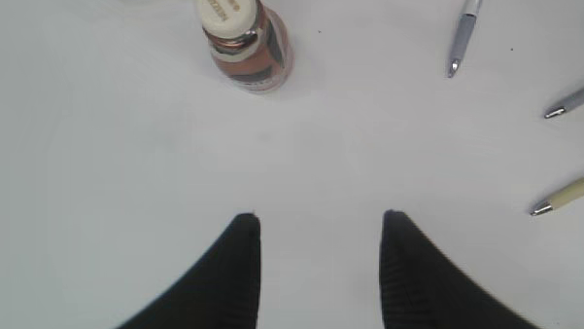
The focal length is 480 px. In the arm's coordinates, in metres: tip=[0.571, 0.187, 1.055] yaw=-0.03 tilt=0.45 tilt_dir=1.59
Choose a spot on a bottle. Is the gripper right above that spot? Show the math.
Bottle: at (245, 32)
Going straight down, the gripper lands at: (322, 184)
Error right in the picture ≈ -0.043 m
Error up in the picture ≈ 0.093 m
Picture right, in the arm's axes = (cos(yaw), sin(yaw)) = (cos(-0.03), sin(-0.03)) = (1.000, -0.030)
Picture up, in the arm's axes = (-sin(yaw), cos(yaw)) = (0.030, 1.000)
Move = error right × picture right + error up × picture up = -0.043 × (1.000, -0.030) + 0.093 × (0.030, 1.000) = (-0.040, 0.094) m
Goal = tip + move = (0.571, 0.187) + (-0.040, 0.094) = (0.531, 0.281) m
Distance to move = √((-0.040)² + 0.094²) = 0.102 m
Lined up (within 0.02 m)? 0.102 ≥ 0.02, so no
